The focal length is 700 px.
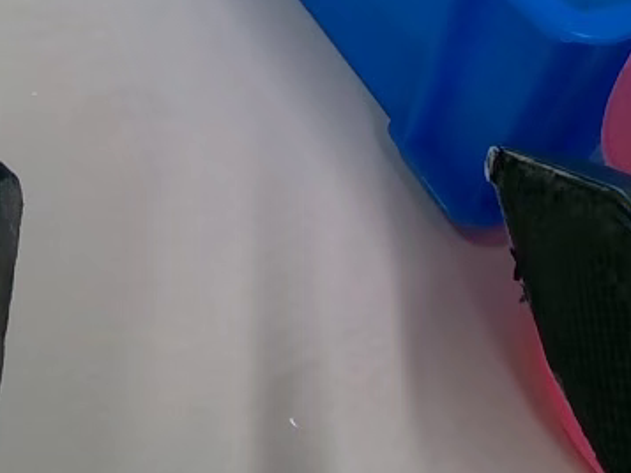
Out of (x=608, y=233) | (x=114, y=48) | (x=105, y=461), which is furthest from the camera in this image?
(x=114, y=48)

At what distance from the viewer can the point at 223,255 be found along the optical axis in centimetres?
21.2

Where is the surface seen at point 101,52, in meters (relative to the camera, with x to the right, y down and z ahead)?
(-0.080, -0.069, 0.249)

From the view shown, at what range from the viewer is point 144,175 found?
0.730 ft

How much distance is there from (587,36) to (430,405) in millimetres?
101

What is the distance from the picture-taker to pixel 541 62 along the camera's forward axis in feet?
0.555

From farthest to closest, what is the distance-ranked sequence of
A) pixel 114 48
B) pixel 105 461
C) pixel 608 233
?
pixel 114 48
pixel 105 461
pixel 608 233

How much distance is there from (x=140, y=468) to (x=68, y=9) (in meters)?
0.177

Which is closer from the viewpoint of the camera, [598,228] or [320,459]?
[598,228]

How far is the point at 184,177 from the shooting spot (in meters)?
0.224

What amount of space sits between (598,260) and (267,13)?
0.715ft

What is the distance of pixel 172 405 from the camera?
0.613 feet

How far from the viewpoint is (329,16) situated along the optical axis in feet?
0.831

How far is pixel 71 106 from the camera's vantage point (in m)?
0.233

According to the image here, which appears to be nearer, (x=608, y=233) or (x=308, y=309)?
(x=608, y=233)

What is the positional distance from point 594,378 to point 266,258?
0.457 ft

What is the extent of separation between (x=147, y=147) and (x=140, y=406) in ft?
0.285

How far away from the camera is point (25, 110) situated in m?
0.230

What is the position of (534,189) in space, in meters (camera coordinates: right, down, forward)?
(0.028, -0.006, 0.094)

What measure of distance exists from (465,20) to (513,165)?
0.098m

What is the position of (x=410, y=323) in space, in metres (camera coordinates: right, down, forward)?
(0.027, 0.024, 0.208)

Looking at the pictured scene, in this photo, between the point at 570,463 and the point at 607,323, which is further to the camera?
the point at 570,463

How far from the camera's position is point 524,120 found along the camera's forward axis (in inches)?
7.23
